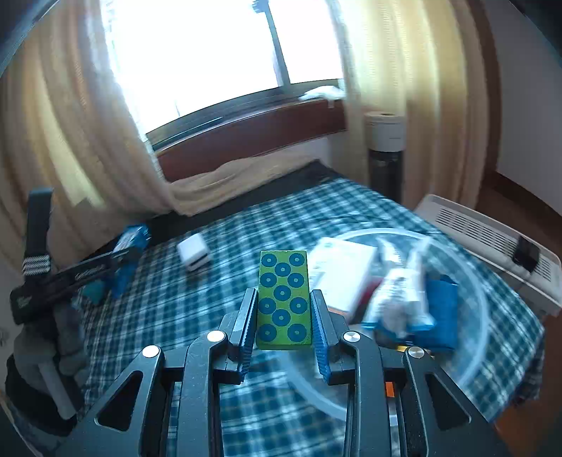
From the look of it, pixel (185, 257) is 32.2 centimeters from the camera.
Pixel (152, 318) sits 26.7 centimeters from the camera.
The camera's distance to pixel (168, 281) is greater than its distance to pixel (291, 289) by 21.3 centimeters.
The range from the camera to pixel (276, 284) is 11.5 centimeters.
Of the two, pixel (273, 134) and pixel (273, 228), the one nearest the camera is pixel (273, 228).
The 3D distance between pixel (152, 318) and pixel (273, 134) comes to 51.9 centimeters.
